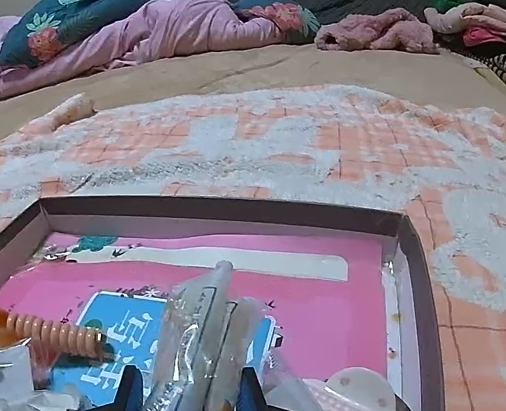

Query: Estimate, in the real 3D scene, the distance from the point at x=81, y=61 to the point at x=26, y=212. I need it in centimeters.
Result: 123.3 cm.
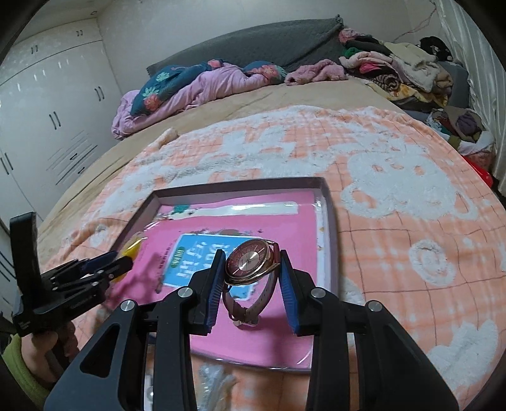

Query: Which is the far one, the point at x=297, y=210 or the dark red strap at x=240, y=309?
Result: The point at x=297, y=210.
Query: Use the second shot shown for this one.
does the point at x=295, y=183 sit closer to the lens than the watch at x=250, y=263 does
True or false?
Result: False.
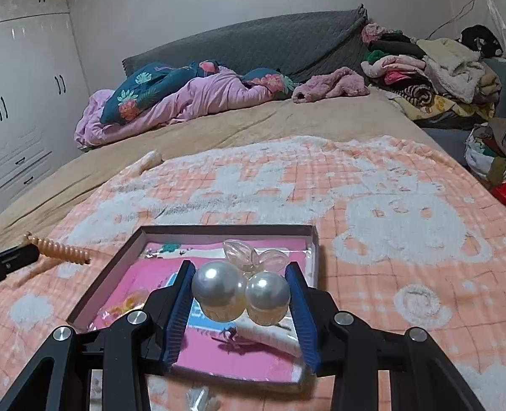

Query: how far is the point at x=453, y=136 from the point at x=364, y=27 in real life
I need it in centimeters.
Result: 102.2 cm.
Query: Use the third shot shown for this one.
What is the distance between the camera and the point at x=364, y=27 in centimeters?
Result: 145.1 cm.
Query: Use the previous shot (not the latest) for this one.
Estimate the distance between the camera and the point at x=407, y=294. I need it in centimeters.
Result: 13.1 cm.
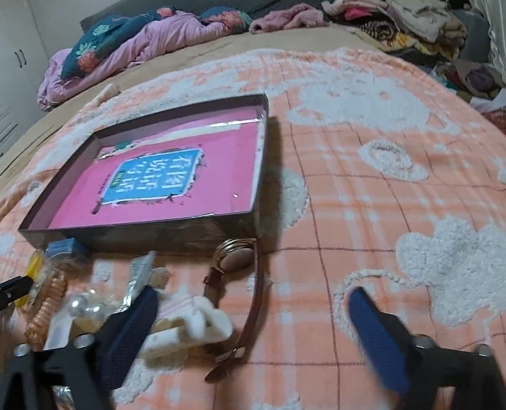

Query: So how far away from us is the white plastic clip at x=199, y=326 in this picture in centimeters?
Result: 11.6 cm.
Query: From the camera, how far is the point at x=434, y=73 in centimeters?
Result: 99.3 cm.
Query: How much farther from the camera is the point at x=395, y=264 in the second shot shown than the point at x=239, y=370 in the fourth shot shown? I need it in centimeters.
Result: 3.1 cm.
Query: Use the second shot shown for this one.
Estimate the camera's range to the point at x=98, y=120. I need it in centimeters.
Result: 174.2 cm.
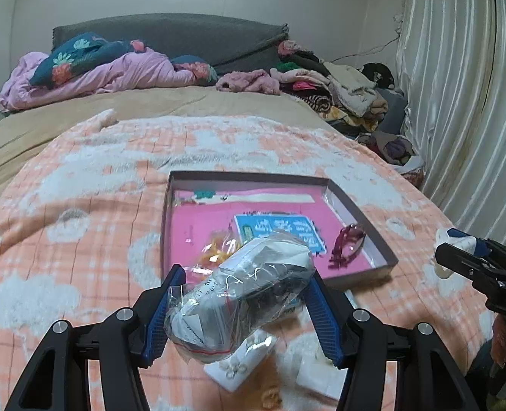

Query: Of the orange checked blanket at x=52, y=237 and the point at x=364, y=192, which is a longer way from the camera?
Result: The point at x=364, y=192.
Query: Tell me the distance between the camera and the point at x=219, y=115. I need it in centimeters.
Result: 82.6 cm.
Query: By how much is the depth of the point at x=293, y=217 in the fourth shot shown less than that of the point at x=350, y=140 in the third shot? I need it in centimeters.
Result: 51.0 cm.
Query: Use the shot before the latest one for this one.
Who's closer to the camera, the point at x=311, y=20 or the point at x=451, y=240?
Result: The point at x=451, y=240.
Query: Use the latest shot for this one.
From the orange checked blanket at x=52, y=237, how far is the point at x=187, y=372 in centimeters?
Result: 25.8 cm.
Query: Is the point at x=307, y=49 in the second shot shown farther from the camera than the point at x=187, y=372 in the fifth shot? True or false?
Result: True.
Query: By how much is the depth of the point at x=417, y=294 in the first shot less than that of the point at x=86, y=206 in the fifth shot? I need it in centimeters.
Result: 7.8 cm.
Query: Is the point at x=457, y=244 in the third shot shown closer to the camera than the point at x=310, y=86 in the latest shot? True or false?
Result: True.
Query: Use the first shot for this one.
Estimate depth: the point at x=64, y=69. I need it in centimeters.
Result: 130.0 cm.
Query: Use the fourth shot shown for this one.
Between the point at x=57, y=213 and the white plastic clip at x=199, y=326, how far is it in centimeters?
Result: 30.0 cm.
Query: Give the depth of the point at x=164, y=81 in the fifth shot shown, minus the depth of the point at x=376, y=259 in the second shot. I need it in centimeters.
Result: 102.4 cm.
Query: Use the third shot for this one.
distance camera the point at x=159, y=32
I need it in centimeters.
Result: 191.2 cm.
